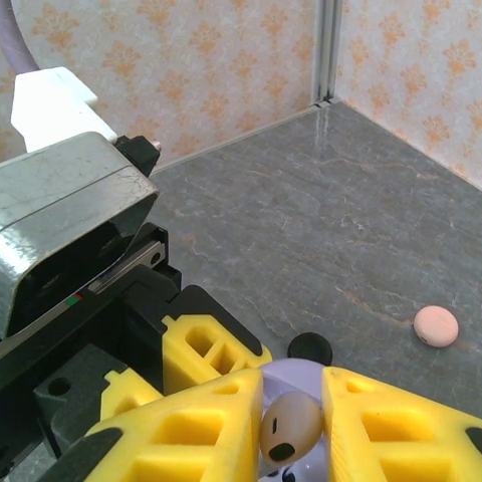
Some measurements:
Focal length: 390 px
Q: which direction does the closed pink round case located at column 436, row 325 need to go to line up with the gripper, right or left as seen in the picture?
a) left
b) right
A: a)
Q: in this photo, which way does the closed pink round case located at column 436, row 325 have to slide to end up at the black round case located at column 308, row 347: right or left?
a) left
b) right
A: a)
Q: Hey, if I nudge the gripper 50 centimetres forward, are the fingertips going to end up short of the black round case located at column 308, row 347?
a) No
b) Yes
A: a)
